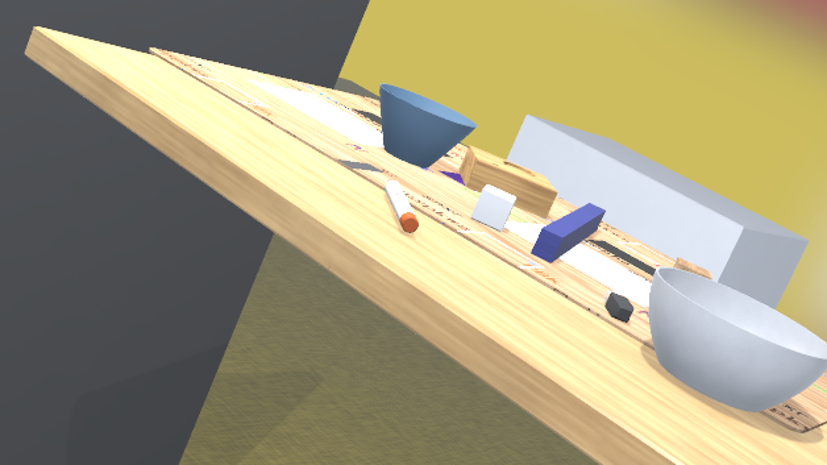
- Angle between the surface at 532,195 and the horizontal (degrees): 90
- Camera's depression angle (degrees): 13
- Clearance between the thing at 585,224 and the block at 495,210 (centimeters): 3.3
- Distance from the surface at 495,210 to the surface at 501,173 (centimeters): 14.1
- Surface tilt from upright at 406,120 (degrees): 26
